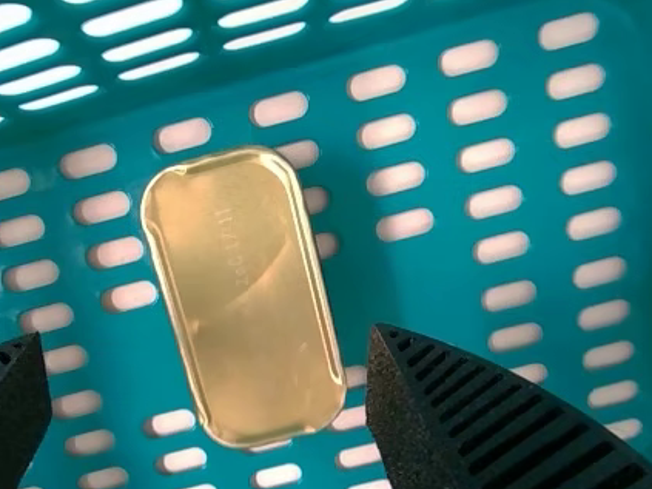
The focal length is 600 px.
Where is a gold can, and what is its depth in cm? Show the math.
Pixel: (225, 222)
Endpoints: (208, 155), (282, 439)
Apparent size = sqrt((282 - 208)**2 + (439 - 155)**2) = 293 px
Physical size ~ 9.4 cm
Depth = focal length * physical size / apparent size = 600 * 9.4 / 293 = 19.2 cm
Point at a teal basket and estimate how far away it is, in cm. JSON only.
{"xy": [510, 139], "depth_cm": 22.8}
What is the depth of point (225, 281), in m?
0.190
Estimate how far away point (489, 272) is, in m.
0.240
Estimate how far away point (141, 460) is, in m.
0.258
